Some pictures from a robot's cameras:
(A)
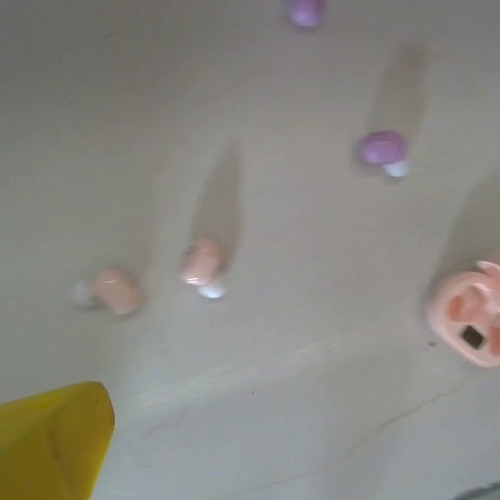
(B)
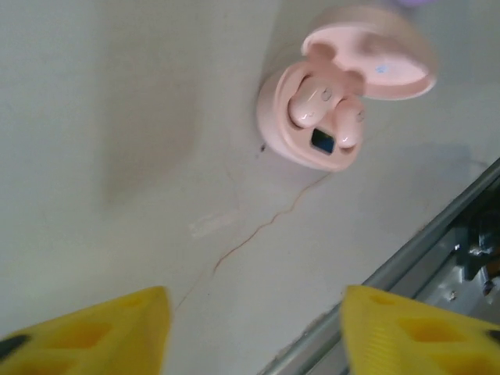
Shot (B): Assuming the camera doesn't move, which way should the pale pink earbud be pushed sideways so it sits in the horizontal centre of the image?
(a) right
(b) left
b
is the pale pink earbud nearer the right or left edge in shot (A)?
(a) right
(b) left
b
